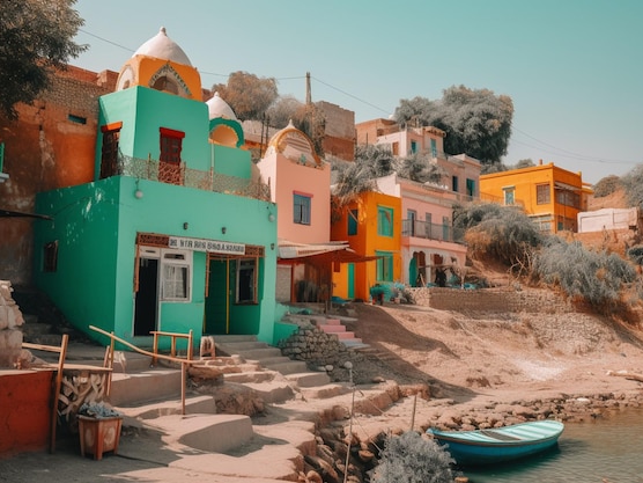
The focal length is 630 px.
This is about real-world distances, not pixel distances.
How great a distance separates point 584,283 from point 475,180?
16416 millimetres

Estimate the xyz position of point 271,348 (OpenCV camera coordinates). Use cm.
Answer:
(-145, 306, 1810)

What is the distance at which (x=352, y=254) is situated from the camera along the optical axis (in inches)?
915

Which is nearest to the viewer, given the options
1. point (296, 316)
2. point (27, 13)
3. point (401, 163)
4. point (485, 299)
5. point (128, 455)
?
point (128, 455)

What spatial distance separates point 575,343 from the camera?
98.1 ft

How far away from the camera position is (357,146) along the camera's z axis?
4905cm

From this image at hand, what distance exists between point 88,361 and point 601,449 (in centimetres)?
1278

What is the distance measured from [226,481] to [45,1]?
48.2ft

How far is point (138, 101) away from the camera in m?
19.3

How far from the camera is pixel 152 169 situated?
1671 cm

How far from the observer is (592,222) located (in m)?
46.5

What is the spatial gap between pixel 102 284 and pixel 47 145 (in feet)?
20.1

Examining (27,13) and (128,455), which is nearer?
(128,455)

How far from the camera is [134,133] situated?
63.2 feet

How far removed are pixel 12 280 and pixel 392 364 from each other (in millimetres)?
11821

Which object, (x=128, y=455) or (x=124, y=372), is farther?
(x=124, y=372)

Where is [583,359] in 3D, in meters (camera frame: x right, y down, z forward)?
(11.91, 5.36, 28.54)

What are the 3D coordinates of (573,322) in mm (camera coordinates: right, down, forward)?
(12676, 4078, 31649)

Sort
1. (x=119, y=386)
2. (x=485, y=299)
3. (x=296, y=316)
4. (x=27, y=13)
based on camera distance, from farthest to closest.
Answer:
(x=485, y=299) > (x=296, y=316) > (x=27, y=13) > (x=119, y=386)

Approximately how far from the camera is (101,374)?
9.50 meters

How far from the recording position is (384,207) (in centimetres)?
3076

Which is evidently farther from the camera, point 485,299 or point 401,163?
point 401,163

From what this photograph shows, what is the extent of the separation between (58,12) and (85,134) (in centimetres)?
401
